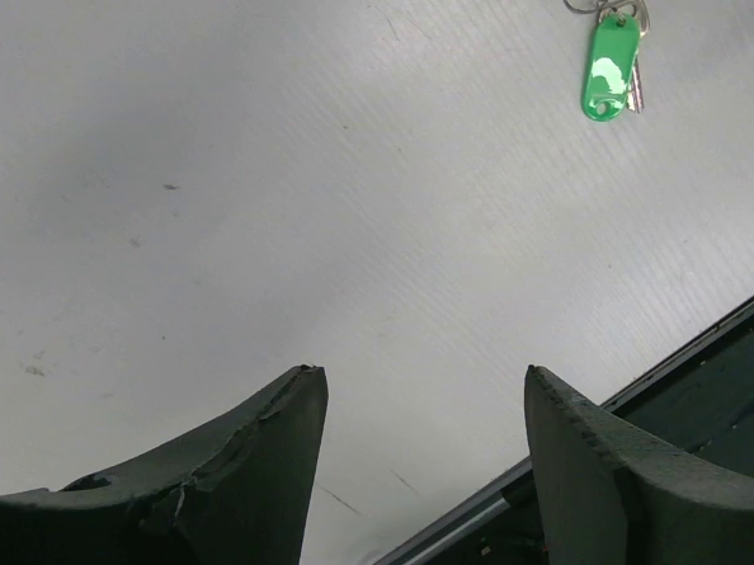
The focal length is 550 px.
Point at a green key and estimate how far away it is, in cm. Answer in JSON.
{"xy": [617, 34], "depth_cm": 25.4}
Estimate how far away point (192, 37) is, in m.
0.239
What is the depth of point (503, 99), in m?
0.268
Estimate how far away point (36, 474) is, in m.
0.331
